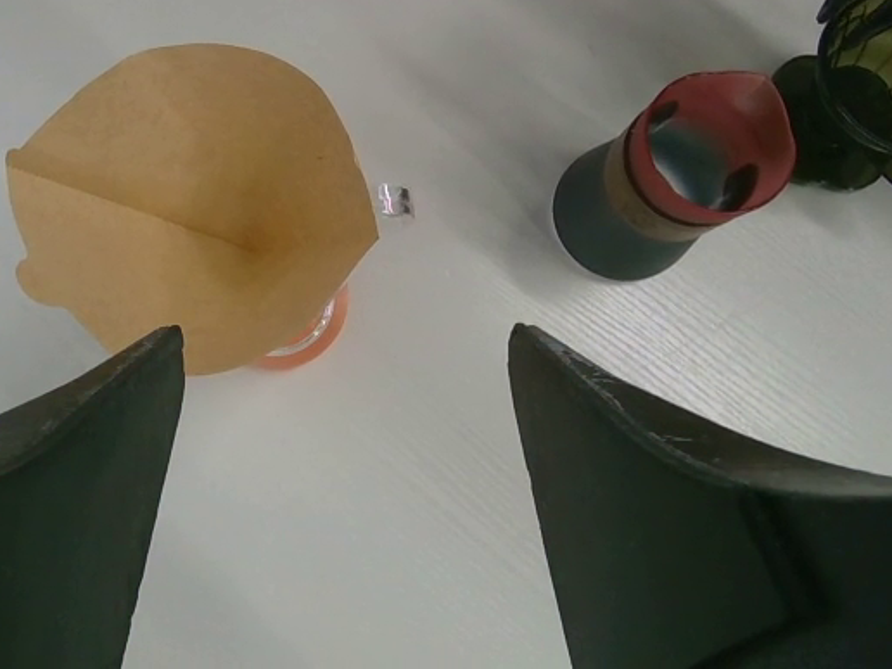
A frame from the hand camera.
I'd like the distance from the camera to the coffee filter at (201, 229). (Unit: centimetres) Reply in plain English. Around 28 centimetres.
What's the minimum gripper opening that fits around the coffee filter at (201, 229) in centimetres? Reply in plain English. Roughly 11 centimetres.
